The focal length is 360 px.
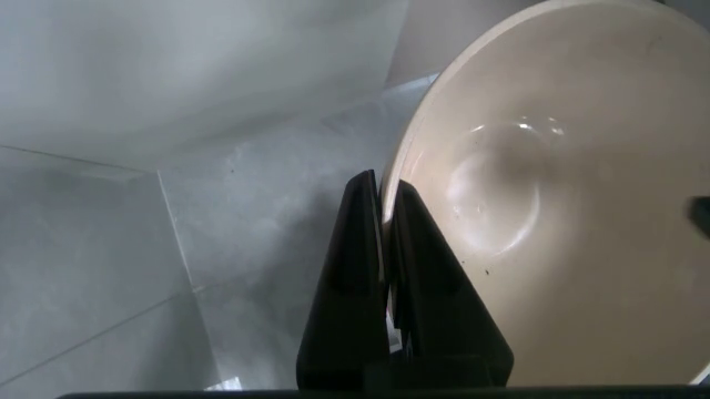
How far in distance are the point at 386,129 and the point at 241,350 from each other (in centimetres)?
49.9

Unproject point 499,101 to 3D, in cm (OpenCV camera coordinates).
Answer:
(6.1, -4.3, 15.2)

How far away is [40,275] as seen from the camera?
37.2cm

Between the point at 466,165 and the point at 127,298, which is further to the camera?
the point at 127,298

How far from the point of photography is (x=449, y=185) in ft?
0.549

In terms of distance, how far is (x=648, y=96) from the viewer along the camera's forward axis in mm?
138

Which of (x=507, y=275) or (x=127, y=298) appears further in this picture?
(x=127, y=298)

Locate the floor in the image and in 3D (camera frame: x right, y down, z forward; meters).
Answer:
[255, 222], at (-0.180, 0.035, 0.663)

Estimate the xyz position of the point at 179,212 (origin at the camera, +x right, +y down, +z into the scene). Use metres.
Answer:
(-0.316, 0.017, 0.653)

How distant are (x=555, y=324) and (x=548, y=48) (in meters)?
0.114

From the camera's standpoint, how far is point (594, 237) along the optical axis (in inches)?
6.49

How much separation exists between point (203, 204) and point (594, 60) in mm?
637

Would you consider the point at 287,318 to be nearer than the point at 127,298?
No

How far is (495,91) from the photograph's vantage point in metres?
0.146

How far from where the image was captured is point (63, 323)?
386mm

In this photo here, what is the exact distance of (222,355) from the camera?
678mm

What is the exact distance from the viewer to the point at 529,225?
17.7 cm

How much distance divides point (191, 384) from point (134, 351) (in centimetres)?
14.2
